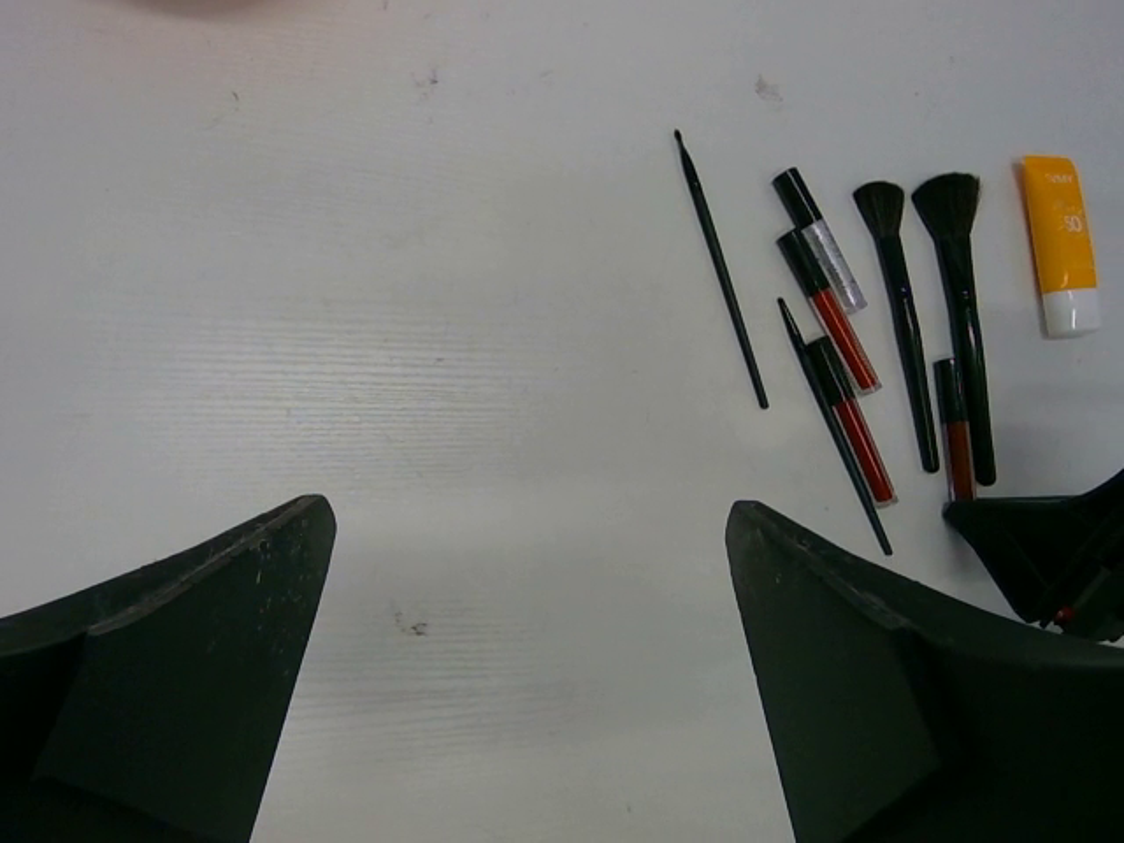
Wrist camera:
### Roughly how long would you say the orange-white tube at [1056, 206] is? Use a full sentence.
In the real world, the longest dimension of the orange-white tube at [1056, 206] is about 11.5 cm.

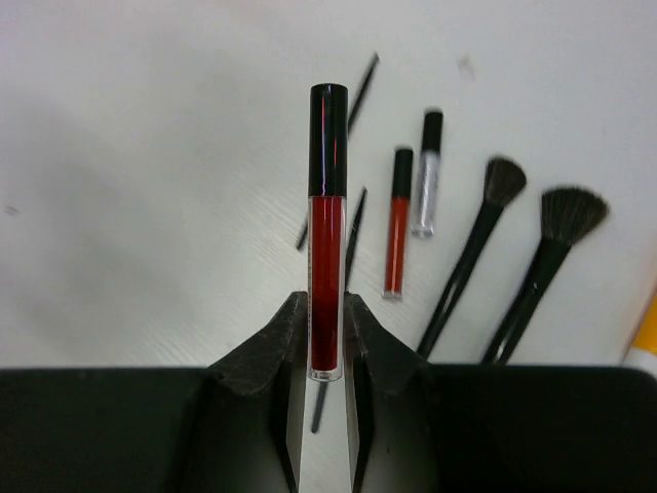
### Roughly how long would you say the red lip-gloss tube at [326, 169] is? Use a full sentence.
In the real world, the longest dimension of the red lip-gloss tube at [326, 169] is about 10.5 cm.

